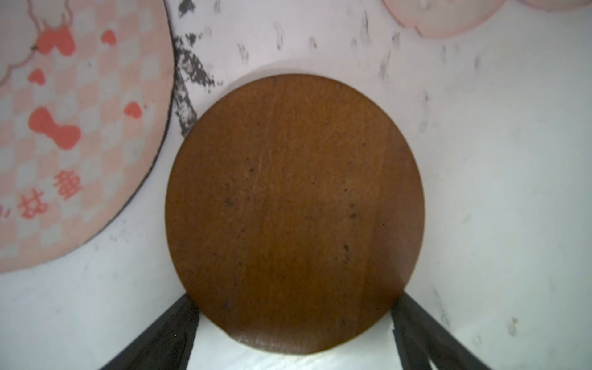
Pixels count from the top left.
I need the width of the dark brown disc.
=> It measures about 10.7 centimeters.
Give me the range from the camera to the dark brown disc.
=> Roughly 8.5 centimeters from the viewpoint.
